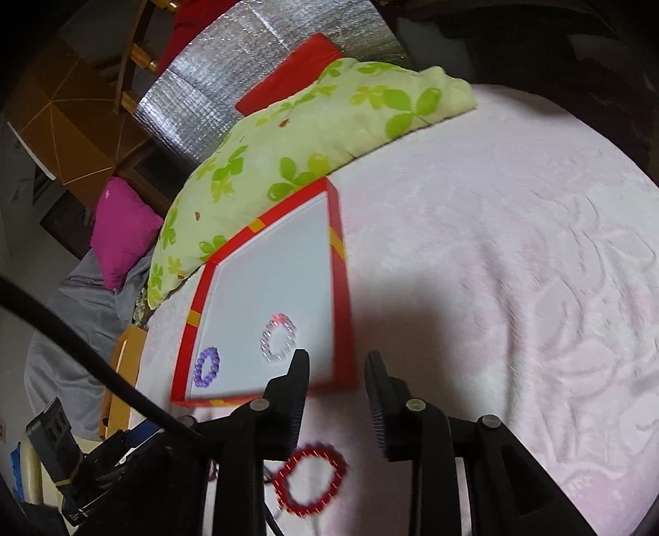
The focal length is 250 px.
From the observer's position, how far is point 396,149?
0.319m

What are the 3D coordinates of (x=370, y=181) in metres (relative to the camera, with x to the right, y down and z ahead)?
(0.048, -0.144, 0.309)

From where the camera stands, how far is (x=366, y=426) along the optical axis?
0.158 metres

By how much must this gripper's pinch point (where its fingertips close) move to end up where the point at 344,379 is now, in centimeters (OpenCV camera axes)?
(0.6, 2.4, 3.7)

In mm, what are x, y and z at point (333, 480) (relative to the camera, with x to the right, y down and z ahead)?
(-1, 136, 144)

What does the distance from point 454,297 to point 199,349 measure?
340 millimetres

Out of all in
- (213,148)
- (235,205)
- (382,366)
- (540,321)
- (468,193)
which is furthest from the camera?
(213,148)

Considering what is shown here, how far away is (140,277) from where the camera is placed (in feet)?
2.301

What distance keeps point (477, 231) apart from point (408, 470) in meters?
0.193

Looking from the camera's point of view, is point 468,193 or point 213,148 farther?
point 213,148

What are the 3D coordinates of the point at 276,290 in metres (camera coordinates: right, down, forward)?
(-0.065, 0.000, 0.283)

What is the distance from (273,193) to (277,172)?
3.5cm

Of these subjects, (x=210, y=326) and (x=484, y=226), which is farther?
(x=210, y=326)

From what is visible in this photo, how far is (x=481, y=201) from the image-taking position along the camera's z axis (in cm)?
20.0

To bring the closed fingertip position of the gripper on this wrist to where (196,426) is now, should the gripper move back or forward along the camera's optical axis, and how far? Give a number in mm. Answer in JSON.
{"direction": "back", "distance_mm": 61}

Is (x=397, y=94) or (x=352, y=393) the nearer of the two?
(x=352, y=393)

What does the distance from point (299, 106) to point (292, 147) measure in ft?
0.281

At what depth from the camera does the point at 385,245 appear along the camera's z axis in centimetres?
23.8

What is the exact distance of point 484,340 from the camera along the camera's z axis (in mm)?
146

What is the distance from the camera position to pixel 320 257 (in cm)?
26.9

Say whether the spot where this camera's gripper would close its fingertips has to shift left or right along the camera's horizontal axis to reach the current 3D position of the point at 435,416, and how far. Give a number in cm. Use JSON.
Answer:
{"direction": "right", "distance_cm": 3.2}

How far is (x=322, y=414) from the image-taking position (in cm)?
18.0

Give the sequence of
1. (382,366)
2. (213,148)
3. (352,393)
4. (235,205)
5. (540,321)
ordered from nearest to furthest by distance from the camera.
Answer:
(382,366)
(540,321)
(352,393)
(235,205)
(213,148)

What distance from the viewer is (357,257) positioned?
9.82 inches

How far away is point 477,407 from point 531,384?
0.124ft

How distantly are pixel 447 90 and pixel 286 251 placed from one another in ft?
1.117

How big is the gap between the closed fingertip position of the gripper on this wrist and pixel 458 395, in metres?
0.084
